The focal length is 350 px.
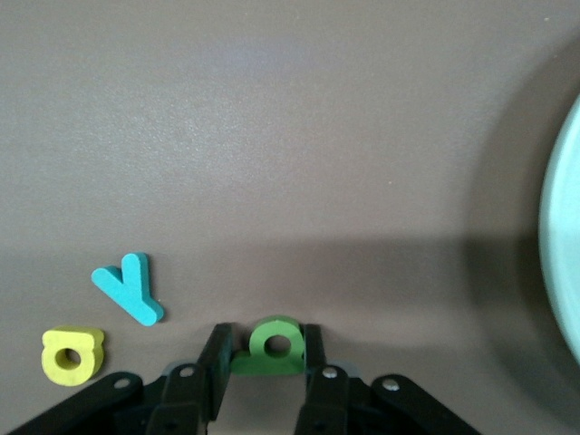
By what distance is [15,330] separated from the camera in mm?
166

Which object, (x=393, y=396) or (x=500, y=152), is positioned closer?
(x=393, y=396)

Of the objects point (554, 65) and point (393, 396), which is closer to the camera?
point (393, 396)

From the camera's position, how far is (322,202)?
155 mm

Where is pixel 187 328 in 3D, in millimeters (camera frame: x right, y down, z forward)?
(-48, 51, 161)

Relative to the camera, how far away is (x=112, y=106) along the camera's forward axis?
0.518ft

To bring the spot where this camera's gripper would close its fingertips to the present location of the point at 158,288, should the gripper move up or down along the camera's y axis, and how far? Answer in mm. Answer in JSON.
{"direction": "up", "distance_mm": 28}

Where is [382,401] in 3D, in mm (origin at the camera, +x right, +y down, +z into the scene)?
(27, 54, 103)

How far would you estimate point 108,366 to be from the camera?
164mm

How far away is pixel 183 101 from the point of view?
0.513ft

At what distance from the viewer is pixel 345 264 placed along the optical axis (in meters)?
0.156

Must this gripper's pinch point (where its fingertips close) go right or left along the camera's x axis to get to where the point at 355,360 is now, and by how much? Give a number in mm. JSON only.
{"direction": "right", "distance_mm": 39}

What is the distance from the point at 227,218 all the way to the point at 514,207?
0.125 m

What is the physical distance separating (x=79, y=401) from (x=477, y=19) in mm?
203

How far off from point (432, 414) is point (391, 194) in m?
0.087

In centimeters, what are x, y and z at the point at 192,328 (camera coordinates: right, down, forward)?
(-4.6, 5.0, 16.1)

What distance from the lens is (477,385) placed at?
15.4 centimetres

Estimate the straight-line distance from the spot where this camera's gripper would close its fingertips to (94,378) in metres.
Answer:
0.085

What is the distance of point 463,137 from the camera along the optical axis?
0.150m

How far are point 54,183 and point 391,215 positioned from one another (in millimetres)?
155

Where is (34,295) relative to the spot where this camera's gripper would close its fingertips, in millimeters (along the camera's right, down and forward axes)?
(-111, -23, 0)

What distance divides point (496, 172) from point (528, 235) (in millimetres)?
30

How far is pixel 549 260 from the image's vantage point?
123mm

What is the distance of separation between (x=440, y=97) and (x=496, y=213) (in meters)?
0.055
